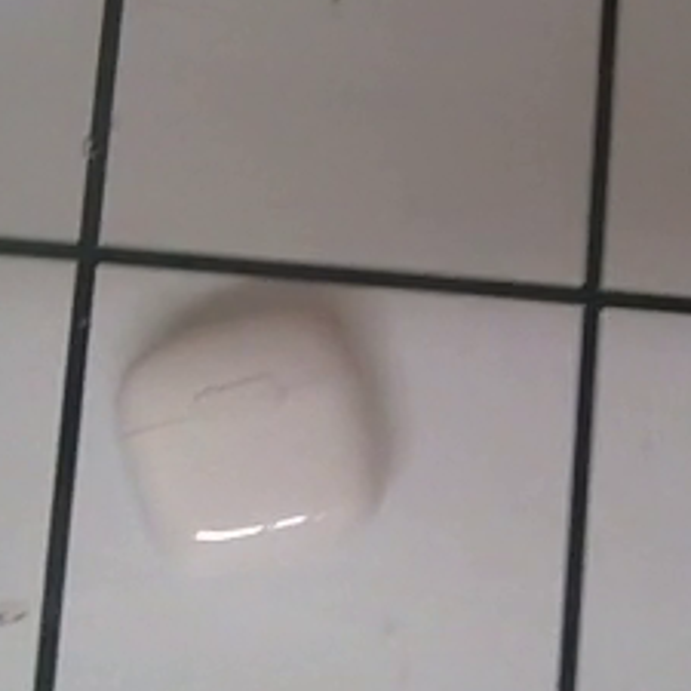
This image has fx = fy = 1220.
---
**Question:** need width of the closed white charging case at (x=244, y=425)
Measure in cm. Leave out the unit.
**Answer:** 4.7

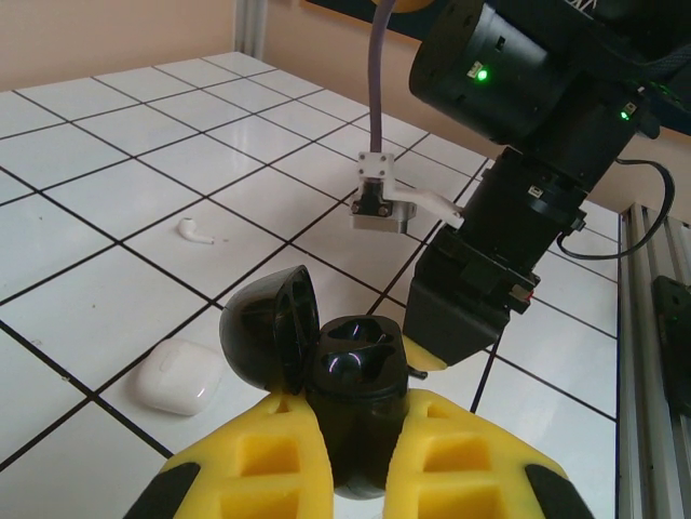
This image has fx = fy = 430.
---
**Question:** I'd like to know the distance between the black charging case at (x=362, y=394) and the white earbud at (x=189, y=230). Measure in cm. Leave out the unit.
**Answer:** 32.4

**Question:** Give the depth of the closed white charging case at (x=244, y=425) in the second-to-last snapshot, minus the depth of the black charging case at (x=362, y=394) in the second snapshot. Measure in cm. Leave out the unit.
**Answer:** 14.4

